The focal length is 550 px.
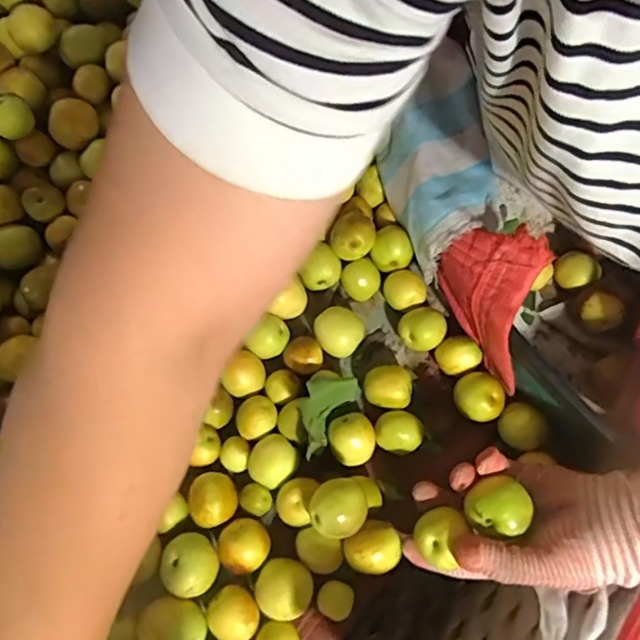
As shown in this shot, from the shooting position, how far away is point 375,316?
48.1cm

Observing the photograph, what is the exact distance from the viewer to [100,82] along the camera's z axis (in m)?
0.46

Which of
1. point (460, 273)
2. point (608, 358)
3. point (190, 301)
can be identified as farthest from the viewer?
point (608, 358)

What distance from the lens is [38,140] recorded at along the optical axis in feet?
1.47

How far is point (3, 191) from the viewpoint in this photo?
43.3 centimetres

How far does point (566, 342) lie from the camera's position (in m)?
0.49

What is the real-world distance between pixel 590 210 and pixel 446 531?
0.22 meters

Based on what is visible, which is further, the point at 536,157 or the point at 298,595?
the point at 298,595

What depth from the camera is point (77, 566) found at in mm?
218

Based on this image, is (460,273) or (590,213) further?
(460,273)

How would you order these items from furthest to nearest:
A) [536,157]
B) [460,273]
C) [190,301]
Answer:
[460,273] → [536,157] → [190,301]

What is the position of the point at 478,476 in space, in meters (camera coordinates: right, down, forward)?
(0.107, 0.105, 0.368)

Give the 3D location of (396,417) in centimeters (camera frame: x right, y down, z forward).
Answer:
(5.9, 7.5, 42.1)

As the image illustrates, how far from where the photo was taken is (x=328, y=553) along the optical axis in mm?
385

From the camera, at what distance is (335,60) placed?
0.17 meters

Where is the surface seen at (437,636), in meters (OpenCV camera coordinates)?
(0.094, 0.253, 0.437)

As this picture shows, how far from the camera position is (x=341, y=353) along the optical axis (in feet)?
1.47

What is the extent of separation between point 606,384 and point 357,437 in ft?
0.71

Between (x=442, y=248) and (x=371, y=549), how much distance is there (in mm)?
228

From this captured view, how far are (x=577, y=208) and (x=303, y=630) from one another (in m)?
0.33

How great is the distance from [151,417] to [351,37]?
0.497ft

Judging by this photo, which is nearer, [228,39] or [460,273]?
[228,39]

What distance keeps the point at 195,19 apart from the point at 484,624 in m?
0.44
